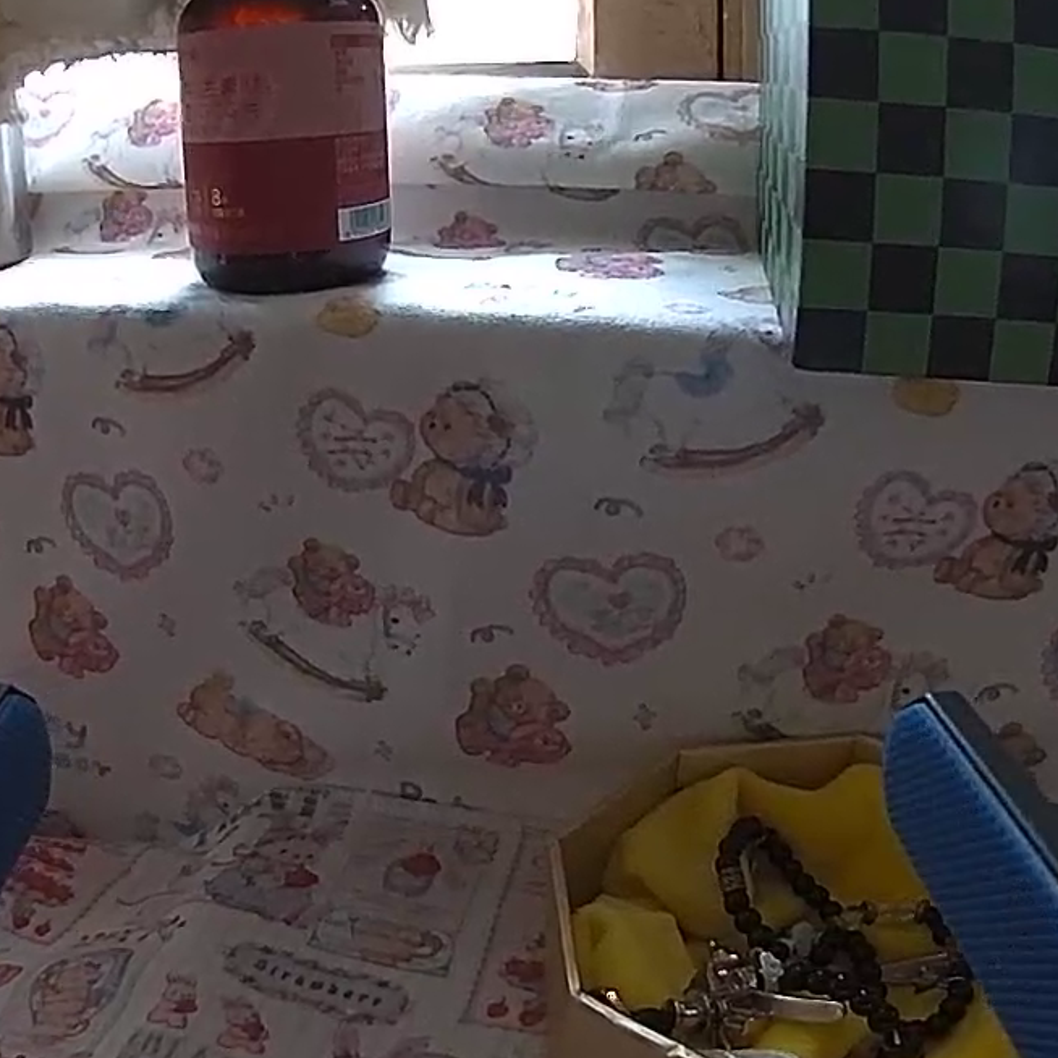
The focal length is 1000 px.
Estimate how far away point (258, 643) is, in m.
0.264
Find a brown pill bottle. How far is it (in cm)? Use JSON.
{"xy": [280, 38], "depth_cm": 23.4}
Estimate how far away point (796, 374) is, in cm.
20.7
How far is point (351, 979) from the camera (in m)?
0.207
